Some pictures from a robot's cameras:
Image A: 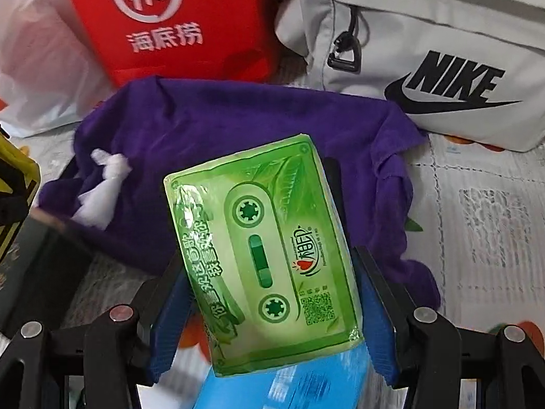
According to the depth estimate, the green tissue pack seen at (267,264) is 10 cm from the camera.
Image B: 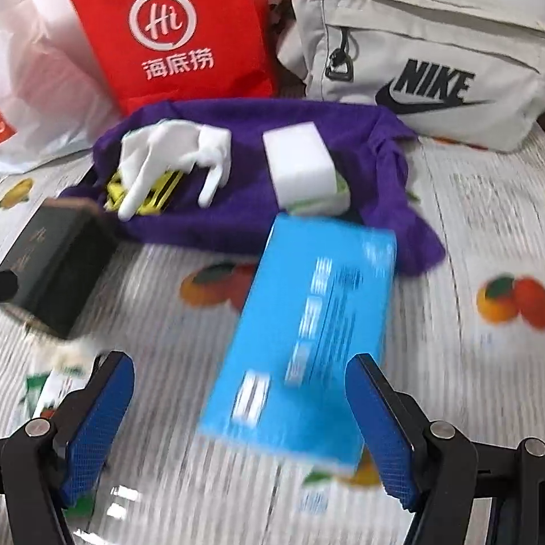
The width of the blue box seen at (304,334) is 9 cm.
